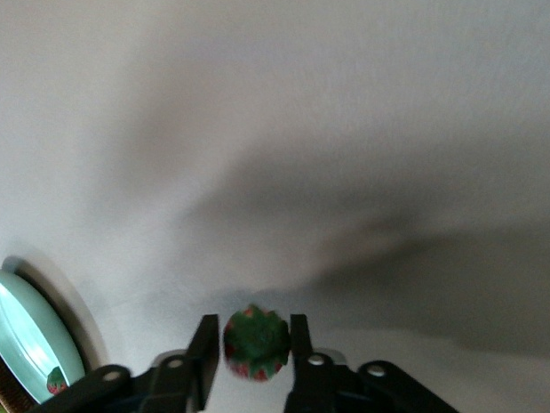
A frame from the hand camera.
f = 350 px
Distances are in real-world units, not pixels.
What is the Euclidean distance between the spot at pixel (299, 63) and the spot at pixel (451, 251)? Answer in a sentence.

It's about 8.9 cm.

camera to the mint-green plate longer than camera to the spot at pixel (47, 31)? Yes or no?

yes

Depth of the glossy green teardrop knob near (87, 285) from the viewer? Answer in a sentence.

I can't tell, because I don't see any glossy green teardrop knob.

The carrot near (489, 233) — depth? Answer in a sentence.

I can't spot any carrot.

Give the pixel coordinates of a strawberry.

(254, 344)

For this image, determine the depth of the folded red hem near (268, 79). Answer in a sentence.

I can't find the folded red hem in this picture.

